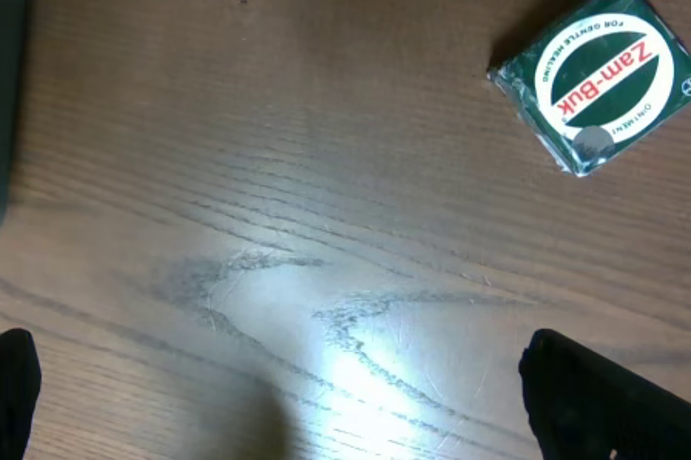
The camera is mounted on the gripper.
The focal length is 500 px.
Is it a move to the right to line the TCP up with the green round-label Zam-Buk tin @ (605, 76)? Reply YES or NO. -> YES
